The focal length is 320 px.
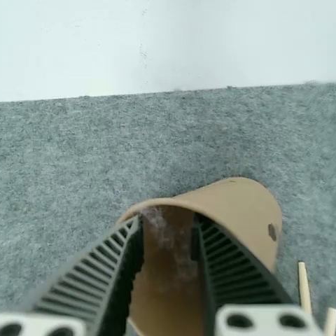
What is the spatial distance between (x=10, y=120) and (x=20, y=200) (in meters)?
0.06

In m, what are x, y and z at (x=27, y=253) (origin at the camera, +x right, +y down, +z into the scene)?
(-0.087, 0.053, 0.196)

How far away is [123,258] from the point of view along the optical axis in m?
0.10

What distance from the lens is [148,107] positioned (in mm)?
229

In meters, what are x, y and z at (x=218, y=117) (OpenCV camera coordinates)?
(0.036, -0.036, 0.228)

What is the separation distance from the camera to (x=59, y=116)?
0.740 feet

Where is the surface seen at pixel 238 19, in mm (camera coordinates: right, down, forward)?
(51, -106, 228)

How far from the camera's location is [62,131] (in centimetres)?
22.2

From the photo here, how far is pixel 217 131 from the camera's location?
0.22 meters

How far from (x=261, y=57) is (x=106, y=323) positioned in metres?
0.20

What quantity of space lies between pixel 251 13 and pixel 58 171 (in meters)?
0.17

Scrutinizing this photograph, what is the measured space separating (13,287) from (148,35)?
18.9 centimetres

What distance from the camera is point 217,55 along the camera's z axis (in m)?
0.23

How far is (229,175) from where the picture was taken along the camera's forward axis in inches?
8.76

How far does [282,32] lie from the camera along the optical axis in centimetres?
22.9

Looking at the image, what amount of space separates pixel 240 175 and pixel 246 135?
29 millimetres

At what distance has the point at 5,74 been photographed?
9.12 inches

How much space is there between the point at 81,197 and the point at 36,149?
0.05m
